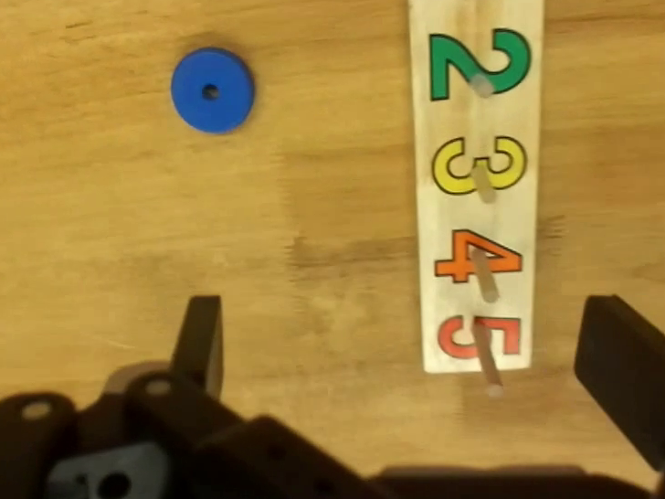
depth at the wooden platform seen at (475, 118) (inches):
12.2
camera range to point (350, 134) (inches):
12.5
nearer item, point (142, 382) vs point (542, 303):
point (142, 382)
